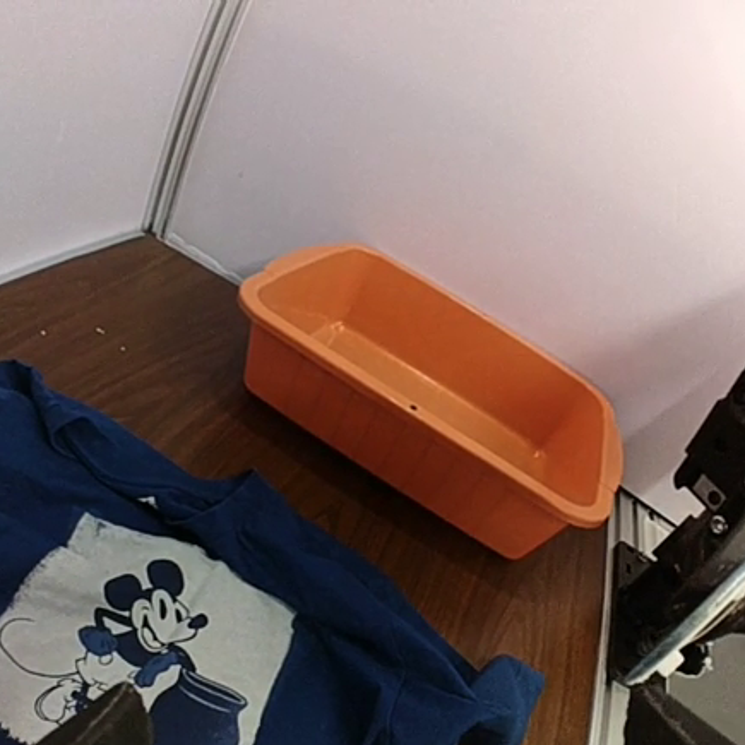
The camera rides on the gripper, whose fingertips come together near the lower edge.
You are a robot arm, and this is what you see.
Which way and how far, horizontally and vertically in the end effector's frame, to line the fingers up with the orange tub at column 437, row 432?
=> 3.9 centimeters to the right and 10.0 centimeters down
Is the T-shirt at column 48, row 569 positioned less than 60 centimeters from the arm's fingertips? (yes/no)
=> yes
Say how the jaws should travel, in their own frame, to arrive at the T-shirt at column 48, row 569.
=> 20.9 centimeters to the left, 12.0 centimeters down and 18.0 centimeters forward
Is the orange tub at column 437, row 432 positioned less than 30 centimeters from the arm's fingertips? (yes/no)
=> no
